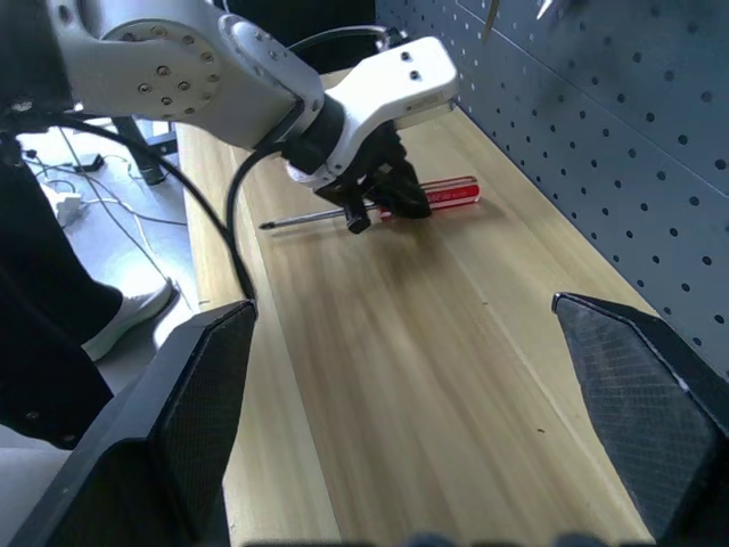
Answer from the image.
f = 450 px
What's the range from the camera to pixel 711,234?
approximately 25.3 centimetres
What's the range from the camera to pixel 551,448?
approximately 25.3 centimetres
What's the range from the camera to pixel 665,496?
approximately 6.8 centimetres
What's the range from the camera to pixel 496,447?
approximately 25.7 centimetres
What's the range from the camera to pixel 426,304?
approximately 32.6 centimetres
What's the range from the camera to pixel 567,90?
approximately 32.0 centimetres
